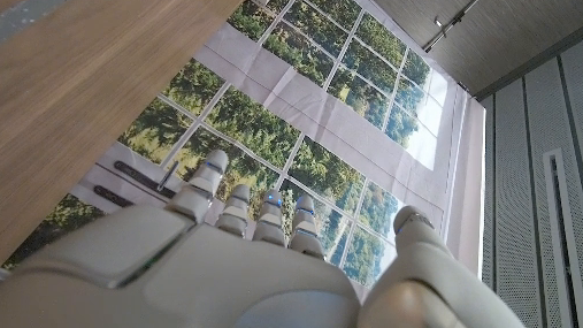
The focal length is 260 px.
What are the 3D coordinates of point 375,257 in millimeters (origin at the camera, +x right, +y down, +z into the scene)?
(197, 201, 570)

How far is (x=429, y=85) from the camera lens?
2.871 feet

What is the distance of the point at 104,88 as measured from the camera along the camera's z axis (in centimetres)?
36.7

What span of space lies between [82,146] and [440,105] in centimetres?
96.1

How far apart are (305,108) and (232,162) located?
0.762 feet

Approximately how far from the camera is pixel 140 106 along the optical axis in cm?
48.4

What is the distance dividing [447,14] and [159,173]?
6.556 feet

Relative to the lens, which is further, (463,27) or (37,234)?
(463,27)

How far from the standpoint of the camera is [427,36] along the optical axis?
72.43 inches

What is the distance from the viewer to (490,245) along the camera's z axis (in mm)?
1301

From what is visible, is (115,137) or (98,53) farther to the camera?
(115,137)

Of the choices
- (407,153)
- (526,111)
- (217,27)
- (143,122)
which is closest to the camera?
(143,122)

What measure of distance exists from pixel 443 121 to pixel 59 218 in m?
0.988

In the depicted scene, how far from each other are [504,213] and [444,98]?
911 millimetres

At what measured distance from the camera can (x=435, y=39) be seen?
1810 millimetres

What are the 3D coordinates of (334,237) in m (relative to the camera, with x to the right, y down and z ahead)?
(0.096, 0.151, 0.551)

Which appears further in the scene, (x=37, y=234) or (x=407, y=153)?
(x=407, y=153)

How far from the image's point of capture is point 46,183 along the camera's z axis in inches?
14.16

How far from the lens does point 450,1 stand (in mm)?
1639

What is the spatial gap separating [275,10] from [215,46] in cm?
23.0

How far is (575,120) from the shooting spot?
126.0 centimetres

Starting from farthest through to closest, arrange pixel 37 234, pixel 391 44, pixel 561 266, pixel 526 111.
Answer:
pixel 526 111, pixel 561 266, pixel 391 44, pixel 37 234

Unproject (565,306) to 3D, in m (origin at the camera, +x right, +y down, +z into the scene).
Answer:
(1.093, 0.525, 0.907)
